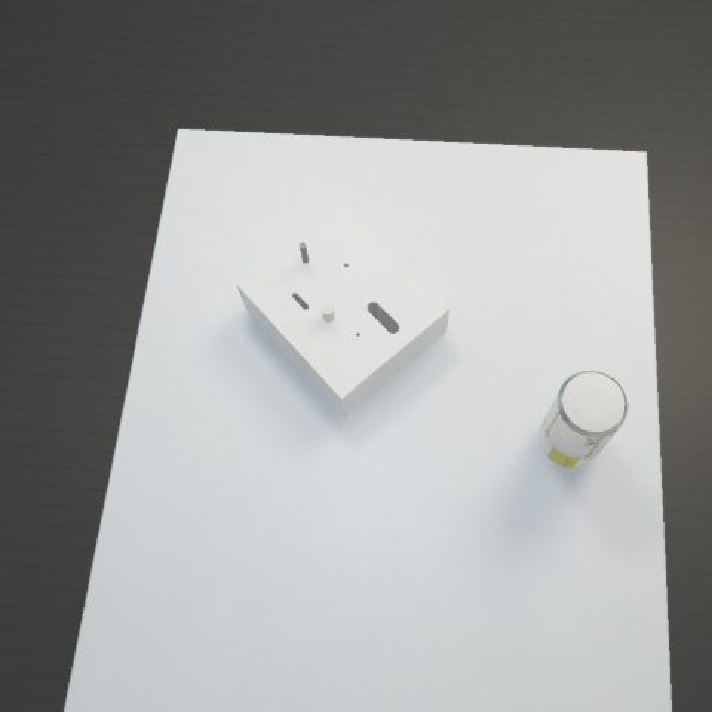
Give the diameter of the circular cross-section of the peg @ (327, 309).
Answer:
approx. 0.012 m
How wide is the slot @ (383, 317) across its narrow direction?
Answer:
approx. 0.014 m
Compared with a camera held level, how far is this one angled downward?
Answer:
approx. 68°
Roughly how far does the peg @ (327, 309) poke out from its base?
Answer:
approx. 0.020 m
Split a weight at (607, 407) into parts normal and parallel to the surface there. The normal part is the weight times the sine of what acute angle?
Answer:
approx. 90°
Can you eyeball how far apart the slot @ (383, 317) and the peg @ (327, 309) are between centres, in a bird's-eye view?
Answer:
approx. 0.057 m
